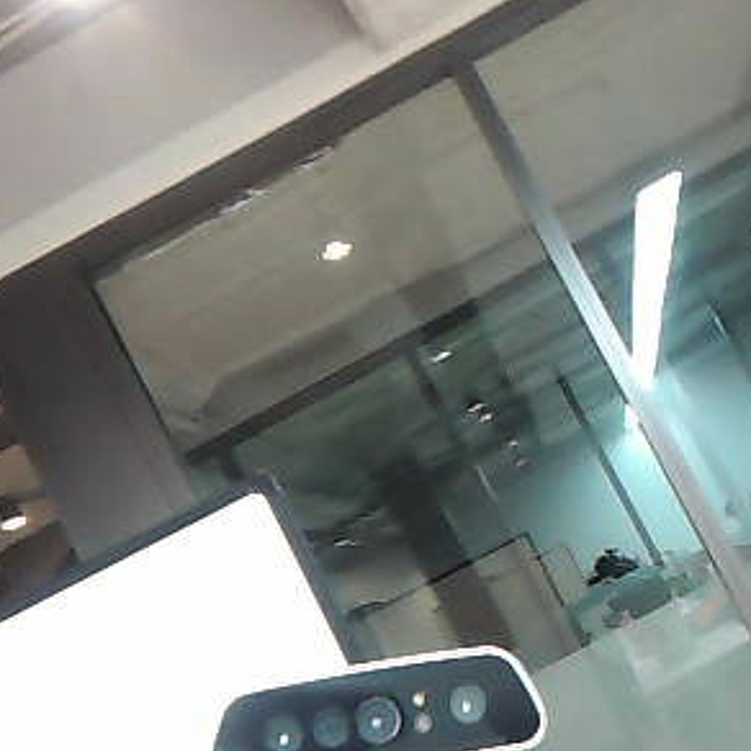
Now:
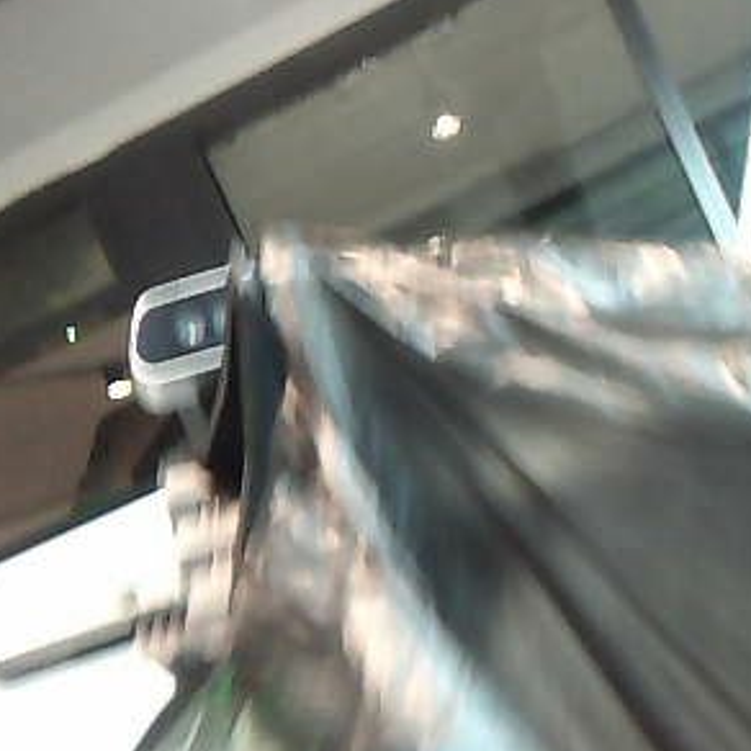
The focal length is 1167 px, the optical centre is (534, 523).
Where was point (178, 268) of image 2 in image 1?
[69, 394]
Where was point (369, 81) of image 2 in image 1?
[253, 208]
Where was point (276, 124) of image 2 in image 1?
[166, 254]
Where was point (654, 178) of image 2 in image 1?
[546, 293]
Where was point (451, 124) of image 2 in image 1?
[341, 248]
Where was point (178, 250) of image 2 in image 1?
[68, 377]
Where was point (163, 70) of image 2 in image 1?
[48, 206]
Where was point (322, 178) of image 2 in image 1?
[214, 304]
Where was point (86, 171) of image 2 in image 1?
out of view
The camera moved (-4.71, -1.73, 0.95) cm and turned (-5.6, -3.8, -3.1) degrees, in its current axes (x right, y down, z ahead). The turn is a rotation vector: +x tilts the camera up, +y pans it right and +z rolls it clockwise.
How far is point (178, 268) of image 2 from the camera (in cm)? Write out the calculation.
Match in image 1: (69, 394)
Lens distortion: small
Without the rotation = (69, 394) rotated by (5.6, 3.8, 3.1) degrees = (160, 259)
Disparity in x = 160 − 178 = -18 px
Pixels from centre = 160 − 534 = -374 px
Depth = (focal length × move right − pixels from centre × move ahead) ÷ disparity = (1167 × (-4.71) − (-374) × 0.95) ÷ (-18) = (-5496.57 − (-355.3)) ÷ (-18) = -5141.27 ÷ (-18) = 285.6 cm
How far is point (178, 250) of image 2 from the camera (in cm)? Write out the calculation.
Match in image 1: (68, 377)
Lens distortion: small
Without the rotation = (68, 377) rotated by (5.6, 3.8, 3.1) degrees = (160, 241)
Disparity in x = 160 − 178 = -18 px
Pixels from centre = 160 − 534 = -374 px
Depth = (focal length × move right − pixels from centre × move ahead) ÷ disparity = (1167 × (-4.71) − (-374) × 0.95) ÷ (-18) = (-5496.57 − (-355.3)) ÷ (-18) = -5141.27 ÷ (-18) = 285.6 cm
